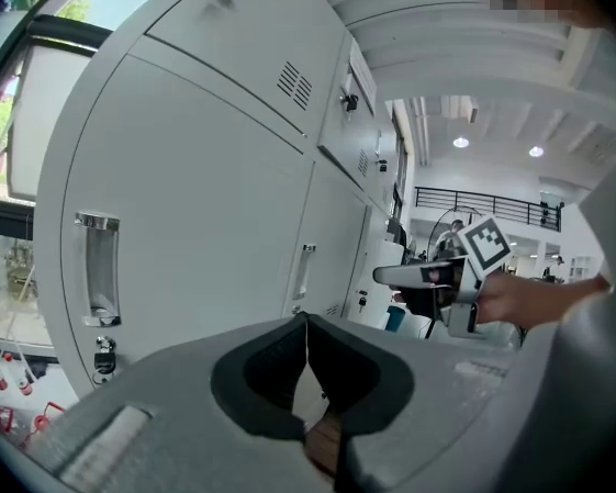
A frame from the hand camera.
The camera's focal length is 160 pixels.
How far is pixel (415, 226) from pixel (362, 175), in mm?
Approximately 6068 mm.
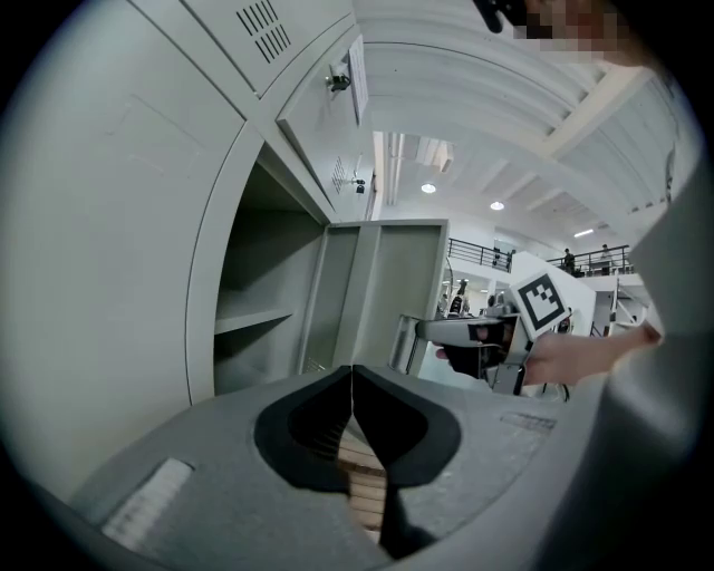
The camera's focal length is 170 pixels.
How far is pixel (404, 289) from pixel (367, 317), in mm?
Approximately 82 mm.
